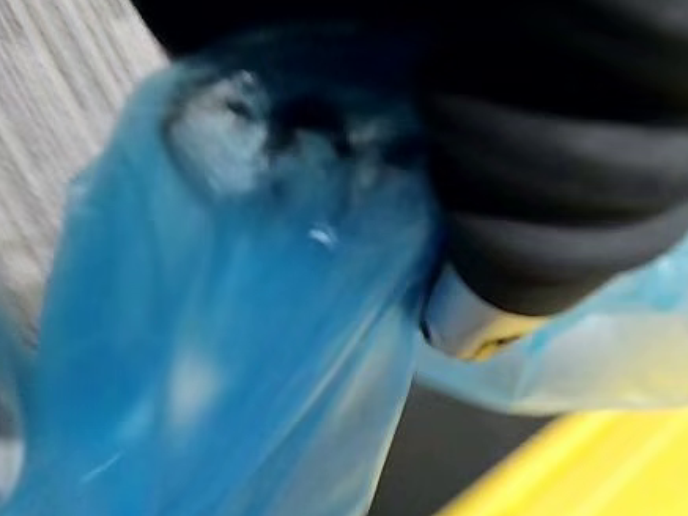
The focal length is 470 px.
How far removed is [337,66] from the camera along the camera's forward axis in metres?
0.079

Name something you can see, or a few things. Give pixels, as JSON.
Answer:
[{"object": "bag", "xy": [213, 390]}]

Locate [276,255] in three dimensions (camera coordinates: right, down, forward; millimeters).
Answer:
(-13, 0, 96)

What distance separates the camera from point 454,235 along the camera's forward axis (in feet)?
0.230

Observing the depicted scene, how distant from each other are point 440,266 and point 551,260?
0.027m

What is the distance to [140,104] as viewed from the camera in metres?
0.105

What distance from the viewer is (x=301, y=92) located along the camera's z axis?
8.3 centimetres

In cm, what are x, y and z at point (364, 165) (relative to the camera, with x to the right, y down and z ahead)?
(0.4, -1.6, 8.5)

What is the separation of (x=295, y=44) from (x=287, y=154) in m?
0.018

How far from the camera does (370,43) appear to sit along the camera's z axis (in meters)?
0.073

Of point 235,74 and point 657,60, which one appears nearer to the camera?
point 657,60

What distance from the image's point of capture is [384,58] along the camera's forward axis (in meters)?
0.075

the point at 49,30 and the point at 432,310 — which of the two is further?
the point at 49,30

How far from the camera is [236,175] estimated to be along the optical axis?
94 millimetres

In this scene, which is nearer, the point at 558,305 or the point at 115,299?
the point at 558,305

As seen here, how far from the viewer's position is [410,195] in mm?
83

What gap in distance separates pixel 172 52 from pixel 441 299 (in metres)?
0.063

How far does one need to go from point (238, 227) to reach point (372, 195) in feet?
0.093
